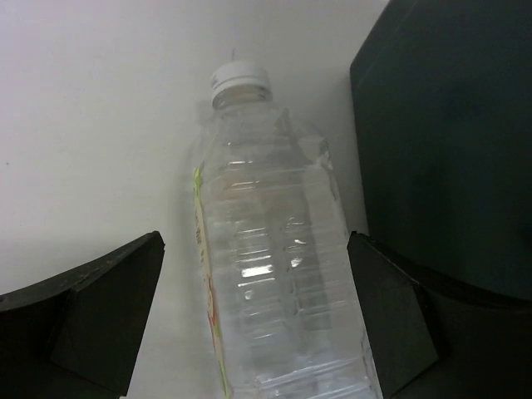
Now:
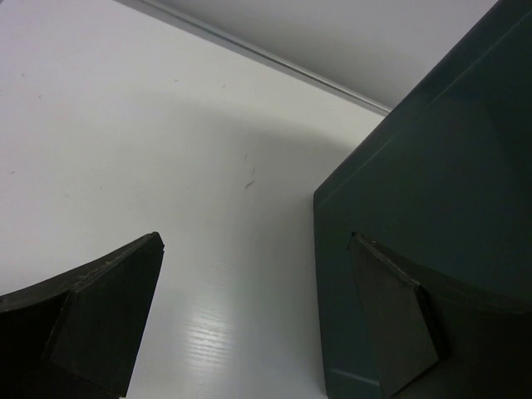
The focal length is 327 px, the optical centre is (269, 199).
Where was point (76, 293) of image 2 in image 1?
on the gripper
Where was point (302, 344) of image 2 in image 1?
hidden
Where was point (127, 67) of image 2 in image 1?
out of view
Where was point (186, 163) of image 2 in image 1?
[137, 83]
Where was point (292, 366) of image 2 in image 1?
hidden
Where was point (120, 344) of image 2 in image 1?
on the gripper
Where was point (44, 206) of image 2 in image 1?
out of view
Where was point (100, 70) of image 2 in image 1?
out of view
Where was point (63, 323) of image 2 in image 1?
on the gripper
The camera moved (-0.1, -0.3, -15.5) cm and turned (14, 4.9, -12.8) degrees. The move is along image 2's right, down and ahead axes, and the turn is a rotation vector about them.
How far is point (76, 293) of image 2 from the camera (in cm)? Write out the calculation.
Match in image 1: it moves with the camera, so can't triangulate
Depth ~ 8.4 cm
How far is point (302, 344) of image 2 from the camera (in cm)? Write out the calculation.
Match in image 1: hidden, so can't triangulate
Depth ~ 36.7 cm
